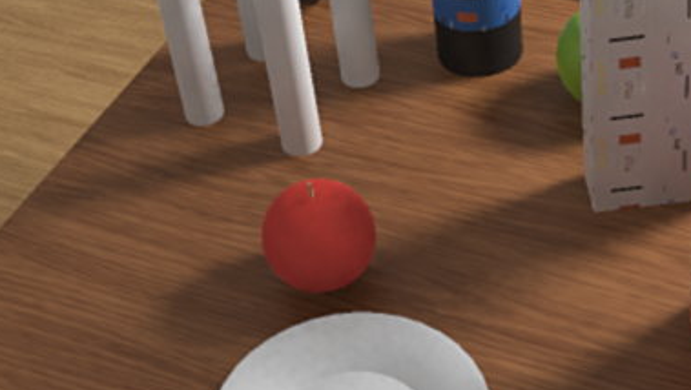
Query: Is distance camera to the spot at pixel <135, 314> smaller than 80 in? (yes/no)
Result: yes
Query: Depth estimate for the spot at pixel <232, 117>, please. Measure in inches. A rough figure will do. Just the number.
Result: 41
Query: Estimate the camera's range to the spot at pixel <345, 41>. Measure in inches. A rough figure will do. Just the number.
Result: 40
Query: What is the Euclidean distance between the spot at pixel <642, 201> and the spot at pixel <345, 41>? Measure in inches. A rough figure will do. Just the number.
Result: 9
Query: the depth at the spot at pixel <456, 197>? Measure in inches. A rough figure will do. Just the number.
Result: 37
